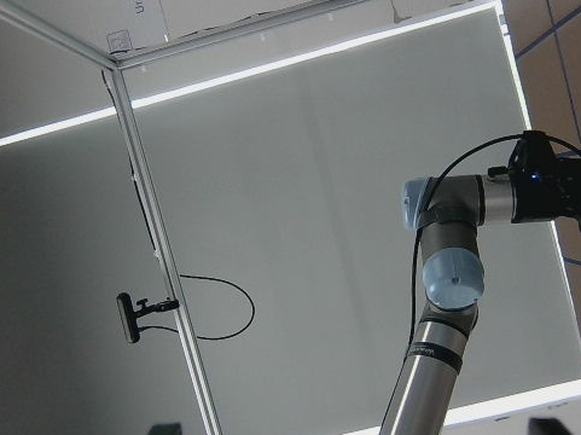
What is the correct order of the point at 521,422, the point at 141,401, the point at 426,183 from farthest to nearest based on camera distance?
1. the point at 141,401
2. the point at 521,422
3. the point at 426,183

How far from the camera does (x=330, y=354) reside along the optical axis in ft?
8.378

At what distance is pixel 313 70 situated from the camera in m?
2.532

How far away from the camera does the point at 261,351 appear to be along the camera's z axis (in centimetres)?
259.6

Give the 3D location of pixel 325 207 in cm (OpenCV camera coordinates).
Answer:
(15.9, -4.6, 254.4)

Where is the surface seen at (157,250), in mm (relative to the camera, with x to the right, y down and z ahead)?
(-319, 80, 1364)

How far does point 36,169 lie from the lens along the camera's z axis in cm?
265.2

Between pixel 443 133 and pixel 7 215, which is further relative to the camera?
pixel 7 215

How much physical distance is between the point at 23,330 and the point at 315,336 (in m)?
1.388

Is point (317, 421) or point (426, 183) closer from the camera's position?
point (426, 183)

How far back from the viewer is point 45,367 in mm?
2688

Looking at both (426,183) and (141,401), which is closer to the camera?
(426,183)

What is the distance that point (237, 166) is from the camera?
2.591 metres

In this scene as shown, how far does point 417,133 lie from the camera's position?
2.491m

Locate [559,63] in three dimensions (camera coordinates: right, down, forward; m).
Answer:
(0.515, -0.295, 1.063)

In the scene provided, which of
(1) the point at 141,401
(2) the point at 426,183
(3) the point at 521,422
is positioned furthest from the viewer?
(1) the point at 141,401

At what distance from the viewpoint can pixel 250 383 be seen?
2609 mm

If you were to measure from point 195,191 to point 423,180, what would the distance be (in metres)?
1.945

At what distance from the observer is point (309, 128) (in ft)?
8.345

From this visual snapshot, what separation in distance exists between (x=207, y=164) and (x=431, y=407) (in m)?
2.041

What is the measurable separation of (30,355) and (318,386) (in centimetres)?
137.1

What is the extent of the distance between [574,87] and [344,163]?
152.9cm

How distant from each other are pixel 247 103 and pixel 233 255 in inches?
27.49
